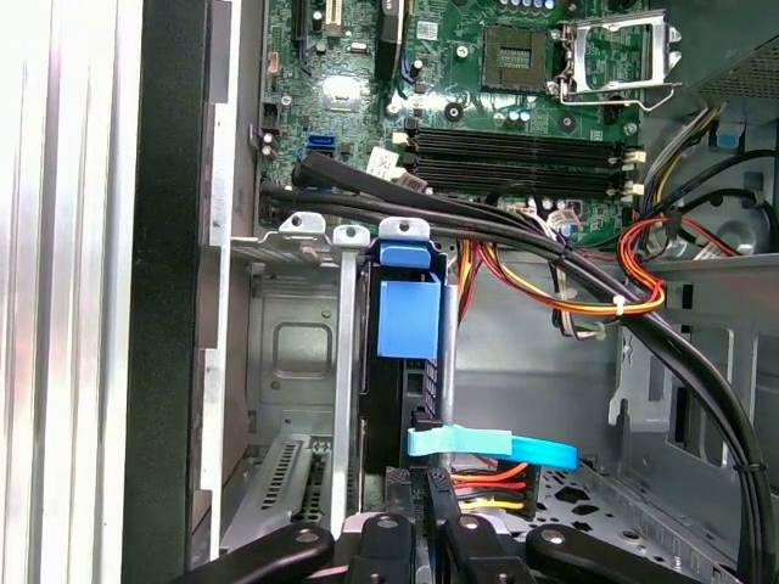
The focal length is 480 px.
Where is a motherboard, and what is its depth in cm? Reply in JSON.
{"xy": [433, 82], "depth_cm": 30.6}
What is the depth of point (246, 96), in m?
0.26
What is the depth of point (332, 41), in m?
0.30
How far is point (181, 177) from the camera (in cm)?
14.2
